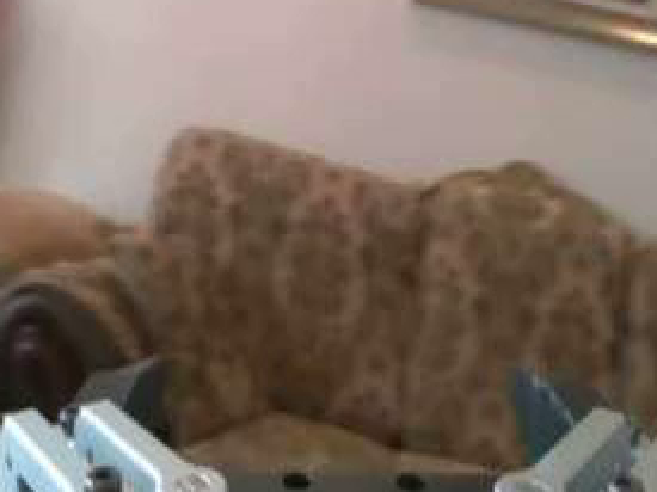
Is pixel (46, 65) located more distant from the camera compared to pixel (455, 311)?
Yes
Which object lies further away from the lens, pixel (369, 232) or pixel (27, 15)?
Pixel (27, 15)
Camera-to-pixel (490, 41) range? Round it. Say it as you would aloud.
Two hundred thirty-two centimetres
